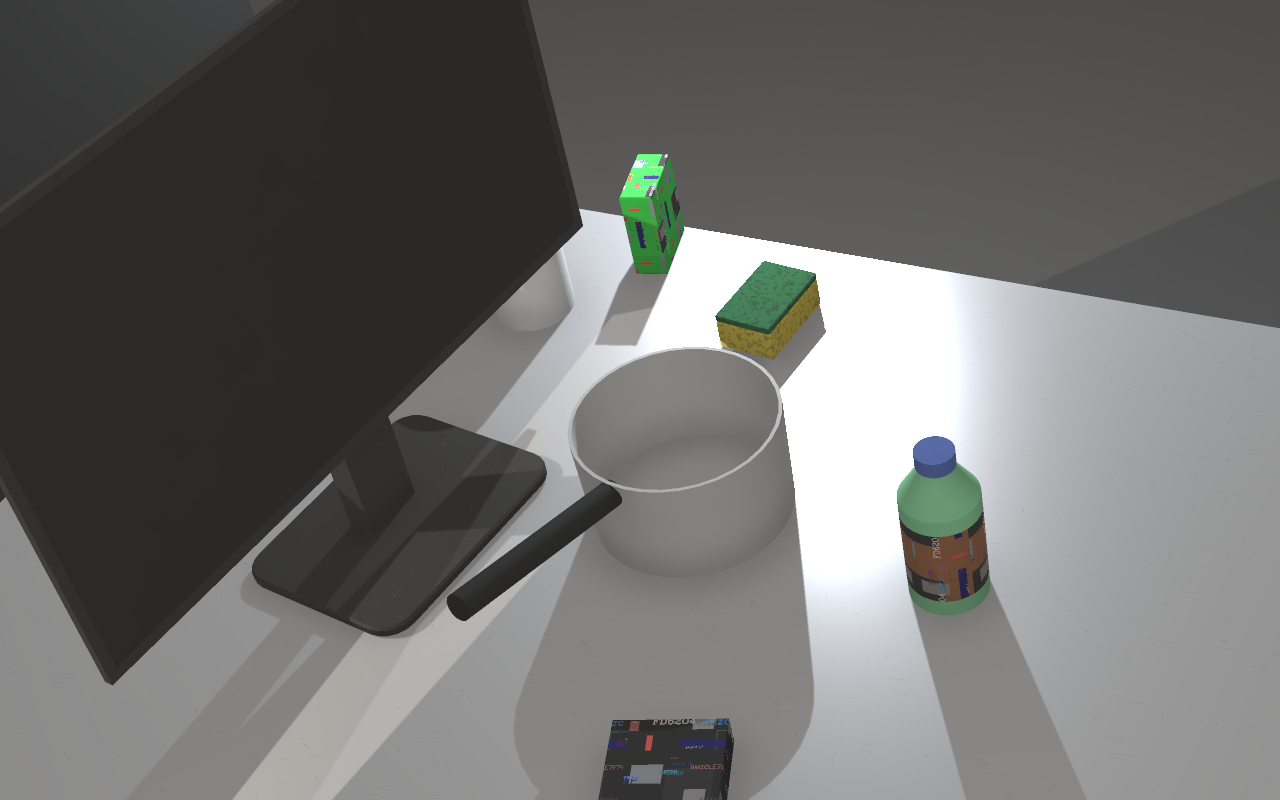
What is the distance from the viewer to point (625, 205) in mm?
1793

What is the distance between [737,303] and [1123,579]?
1.453 feet

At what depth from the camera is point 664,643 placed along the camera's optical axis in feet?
4.874

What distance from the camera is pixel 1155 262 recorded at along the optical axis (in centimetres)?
269.0

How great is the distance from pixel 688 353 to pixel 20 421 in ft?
1.797

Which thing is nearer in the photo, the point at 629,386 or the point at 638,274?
the point at 629,386

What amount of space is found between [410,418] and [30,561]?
347 mm

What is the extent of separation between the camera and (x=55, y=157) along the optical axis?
1.811 metres

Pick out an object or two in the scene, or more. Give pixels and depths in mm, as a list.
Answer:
- monitor (278, 317): 1449 mm
- sponge (768, 309): 1712 mm

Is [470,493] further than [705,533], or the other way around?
[470,493]

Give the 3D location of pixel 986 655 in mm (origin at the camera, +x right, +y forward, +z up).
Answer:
(250, 1420, -184)

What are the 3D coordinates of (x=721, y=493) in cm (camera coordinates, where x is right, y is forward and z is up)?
(6.1, 148.1, -7.0)

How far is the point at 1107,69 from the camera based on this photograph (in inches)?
120.71

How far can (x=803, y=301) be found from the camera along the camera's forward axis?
173.1 cm

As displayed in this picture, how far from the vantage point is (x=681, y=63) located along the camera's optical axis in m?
3.311

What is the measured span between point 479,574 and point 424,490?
0.854 ft

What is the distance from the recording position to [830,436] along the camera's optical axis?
1627 mm

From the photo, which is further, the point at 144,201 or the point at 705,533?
the point at 705,533
